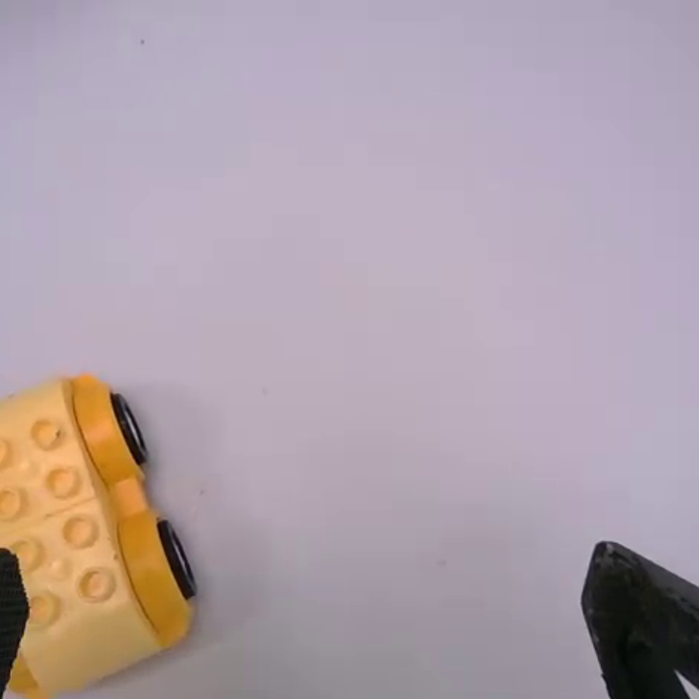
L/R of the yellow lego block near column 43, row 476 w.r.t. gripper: Left.
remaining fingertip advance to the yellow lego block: 2.7 inches.
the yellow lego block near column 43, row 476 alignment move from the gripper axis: Left: 3.0 inches / down: 1.2 inches.
